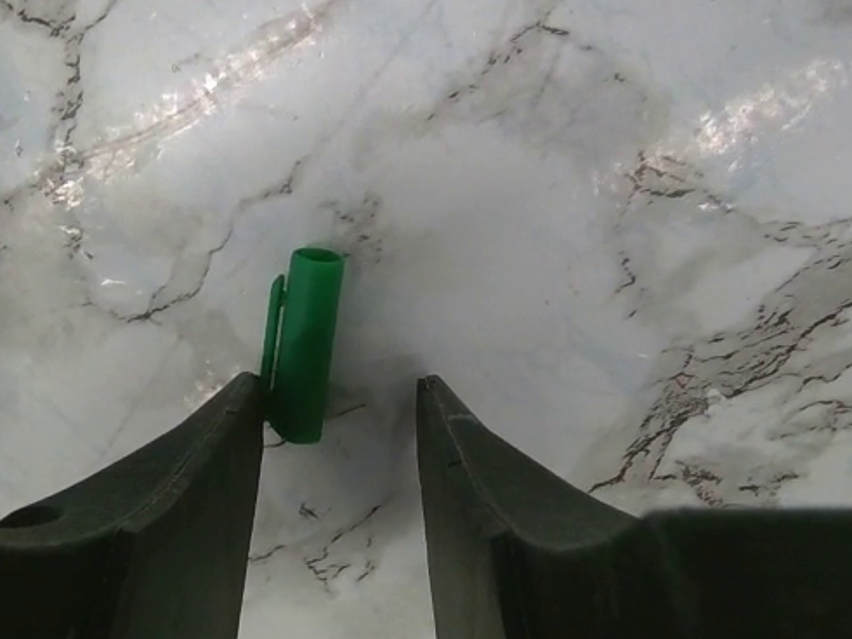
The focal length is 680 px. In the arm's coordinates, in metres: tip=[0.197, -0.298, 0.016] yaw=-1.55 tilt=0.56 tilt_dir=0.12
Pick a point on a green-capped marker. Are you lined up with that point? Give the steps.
Green-capped marker: at (301, 329)
Spot straight below the gripper: (342, 380)
Offset right in the picture ≈ -0.008 m
Offset up in the picture ≈ 0.015 m
Picture right, in the arm's axes = (cos(yaw), sin(yaw)) = (cos(-1.55), sin(-1.55)) = (0.021, -1.000)
Picture up, in the arm's axes = (-sin(yaw), cos(yaw)) = (1.000, 0.021)
Move = offset right × picture right + offset up × picture up = -0.008 × (0.021, -1.000) + 0.015 × (1.000, 0.021) = (0.015, 0.008) m
Goal = tip + move = (0.197, -0.298) + (0.015, 0.008) = (0.212, -0.290) m
Distance to move = √(0.015² + 0.008²) = 0.017 m
Lined up (within 0.02 m)? 0.017 < 0.02, so yes
